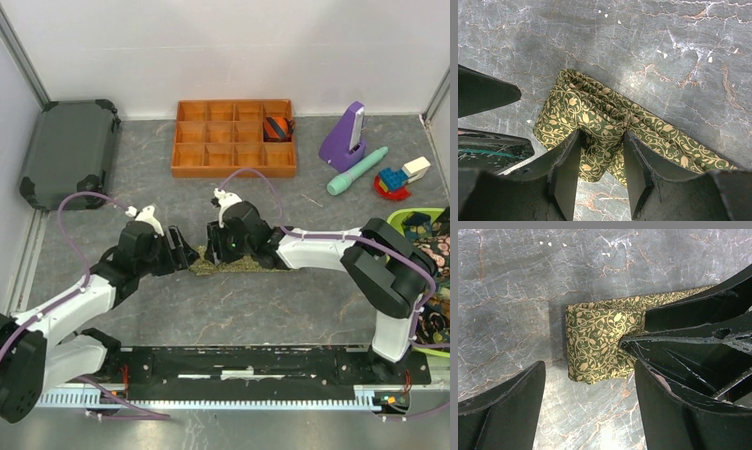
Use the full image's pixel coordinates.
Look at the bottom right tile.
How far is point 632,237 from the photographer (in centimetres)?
21.8

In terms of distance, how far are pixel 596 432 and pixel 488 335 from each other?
150 mm

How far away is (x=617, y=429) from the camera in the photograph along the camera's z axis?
9.46 inches

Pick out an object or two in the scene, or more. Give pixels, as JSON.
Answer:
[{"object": "olive-green tie", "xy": [596, 338]}]

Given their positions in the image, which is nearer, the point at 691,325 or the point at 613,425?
the point at 691,325

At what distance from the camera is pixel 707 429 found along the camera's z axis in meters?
0.058

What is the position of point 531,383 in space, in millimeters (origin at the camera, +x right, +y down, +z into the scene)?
(-41, 25, 111)

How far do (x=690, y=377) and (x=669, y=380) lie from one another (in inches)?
2.43

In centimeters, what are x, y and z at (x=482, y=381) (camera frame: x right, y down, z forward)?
(-9.3, 3.2, 15.0)

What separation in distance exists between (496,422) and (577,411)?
14.1cm

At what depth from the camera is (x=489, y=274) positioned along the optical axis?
0.143 meters

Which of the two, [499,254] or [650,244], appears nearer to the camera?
[499,254]

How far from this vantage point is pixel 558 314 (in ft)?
0.588

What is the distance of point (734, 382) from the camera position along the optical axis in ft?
0.450

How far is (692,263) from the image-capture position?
0.282 m

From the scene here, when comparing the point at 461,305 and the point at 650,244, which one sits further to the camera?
the point at 650,244

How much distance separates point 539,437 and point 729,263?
0.370 m

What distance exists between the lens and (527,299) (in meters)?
0.162
